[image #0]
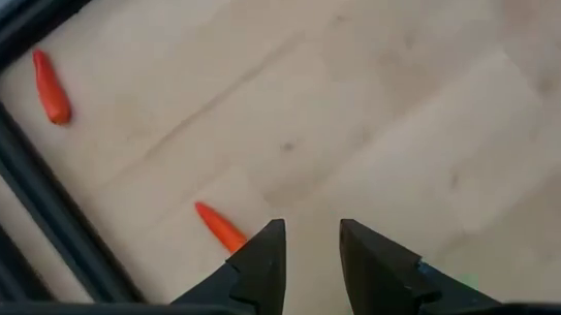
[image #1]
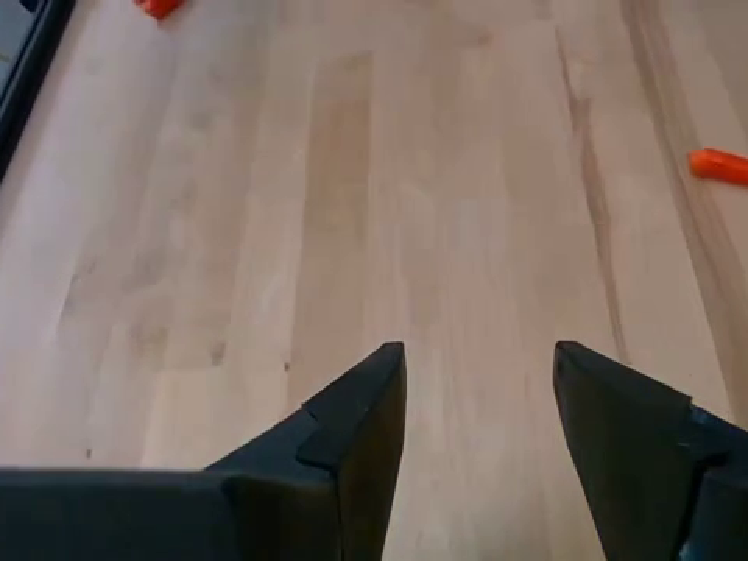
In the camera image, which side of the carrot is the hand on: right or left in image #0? Right.
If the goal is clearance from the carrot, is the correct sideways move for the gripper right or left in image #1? Left.
